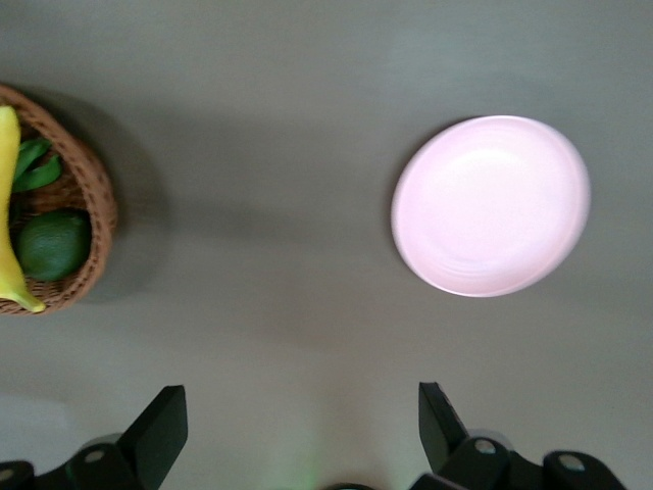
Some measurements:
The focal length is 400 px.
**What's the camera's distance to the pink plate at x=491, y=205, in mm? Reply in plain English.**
426 millimetres.

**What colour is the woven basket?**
The woven basket is brown.

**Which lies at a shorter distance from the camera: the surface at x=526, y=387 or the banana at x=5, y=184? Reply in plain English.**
The banana at x=5, y=184 is in front.

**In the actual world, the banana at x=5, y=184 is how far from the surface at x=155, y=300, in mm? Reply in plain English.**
The distance is about 197 millimetres.

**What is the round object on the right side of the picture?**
It is a plate.

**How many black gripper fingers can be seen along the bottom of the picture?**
Two gripper fingers.

